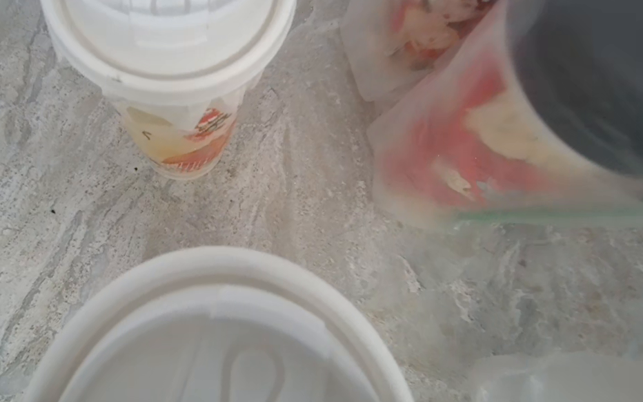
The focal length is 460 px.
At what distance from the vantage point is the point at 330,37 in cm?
35.0

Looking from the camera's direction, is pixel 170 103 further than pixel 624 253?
No

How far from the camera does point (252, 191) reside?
12.25 inches

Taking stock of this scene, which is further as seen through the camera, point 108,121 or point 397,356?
point 397,356

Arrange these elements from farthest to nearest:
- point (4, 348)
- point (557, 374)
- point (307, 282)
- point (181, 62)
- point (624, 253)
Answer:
point (624, 253), point (557, 374), point (4, 348), point (181, 62), point (307, 282)

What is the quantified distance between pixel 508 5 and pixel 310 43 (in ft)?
0.603

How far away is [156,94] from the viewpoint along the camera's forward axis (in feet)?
0.457

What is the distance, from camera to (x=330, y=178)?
12.93 inches

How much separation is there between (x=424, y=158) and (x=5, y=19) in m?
0.292

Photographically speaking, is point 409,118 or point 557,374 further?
point 557,374

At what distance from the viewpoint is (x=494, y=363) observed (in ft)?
1.098

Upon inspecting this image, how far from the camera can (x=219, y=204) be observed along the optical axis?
11.94 inches

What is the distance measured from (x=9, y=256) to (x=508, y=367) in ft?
1.073

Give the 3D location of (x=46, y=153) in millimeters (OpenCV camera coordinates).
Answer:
(-183, -29, 278)

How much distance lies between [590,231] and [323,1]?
9.62 inches

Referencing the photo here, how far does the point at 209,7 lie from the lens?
13.5 centimetres

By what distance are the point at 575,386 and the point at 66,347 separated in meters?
0.346

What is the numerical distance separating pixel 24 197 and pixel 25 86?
2.88 inches

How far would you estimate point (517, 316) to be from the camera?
13.61 inches

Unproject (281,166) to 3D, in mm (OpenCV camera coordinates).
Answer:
(-30, -23, 320)

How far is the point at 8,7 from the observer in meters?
0.286

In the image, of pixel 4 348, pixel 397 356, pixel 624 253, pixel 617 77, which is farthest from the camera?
pixel 624 253

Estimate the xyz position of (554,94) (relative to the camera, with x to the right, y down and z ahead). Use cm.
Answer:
(7.5, -3.4, 17.2)
